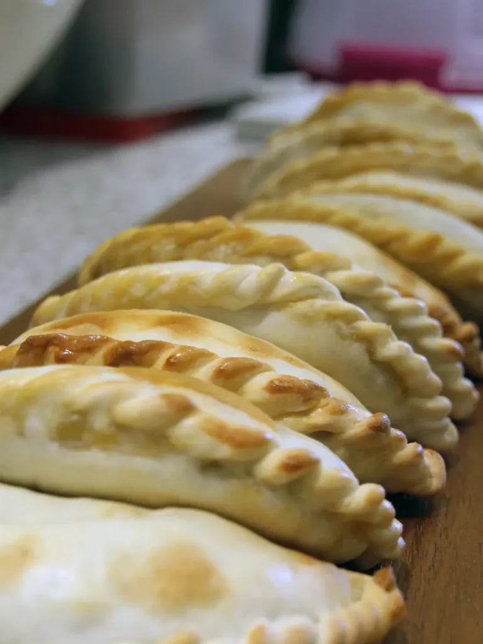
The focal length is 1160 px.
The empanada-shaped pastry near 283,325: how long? 13.4 cm
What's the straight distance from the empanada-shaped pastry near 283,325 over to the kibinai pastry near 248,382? 4.9 cm
